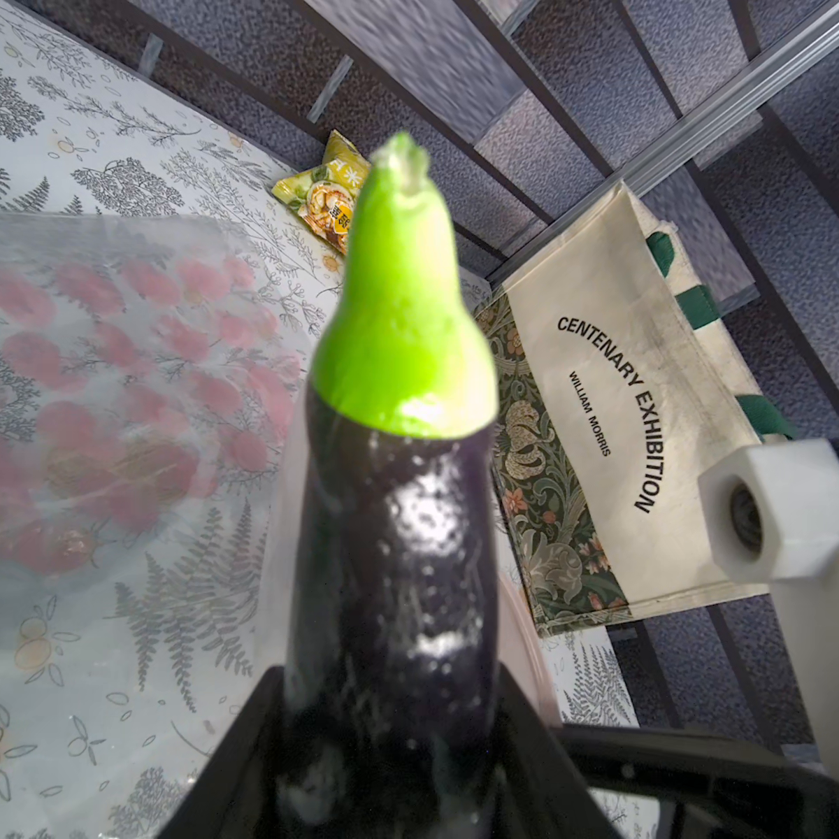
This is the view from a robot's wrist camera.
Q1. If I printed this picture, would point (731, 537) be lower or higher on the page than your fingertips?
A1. higher

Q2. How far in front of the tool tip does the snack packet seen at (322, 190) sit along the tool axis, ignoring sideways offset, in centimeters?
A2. 42.4cm

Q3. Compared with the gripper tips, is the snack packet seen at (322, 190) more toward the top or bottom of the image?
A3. top

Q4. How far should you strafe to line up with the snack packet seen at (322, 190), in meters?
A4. left 0.052m

